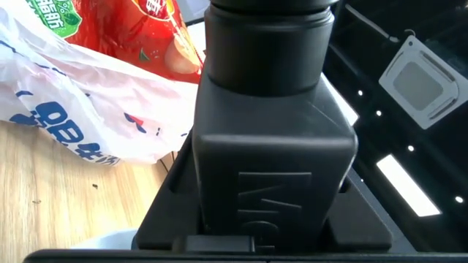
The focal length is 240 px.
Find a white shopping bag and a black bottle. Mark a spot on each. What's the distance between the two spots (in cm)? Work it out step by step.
White shopping bag: pixel (112, 110), depth ≈ 17.7 cm
Black bottle: pixel (275, 141), depth ≈ 5.4 cm
Gap across the image ≈ 10.1 cm
Depth gap = 17.7 − 5.4 = 12.3 cm
Straight-line distance = √(gap across the image² + depth gap²) = √(10.1² + 12.3²) = 15.9 cm
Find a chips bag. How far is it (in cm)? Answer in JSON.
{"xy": [132, 29], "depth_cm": 20.5}
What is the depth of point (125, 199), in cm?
21.9
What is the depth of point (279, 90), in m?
0.063
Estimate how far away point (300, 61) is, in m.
0.059
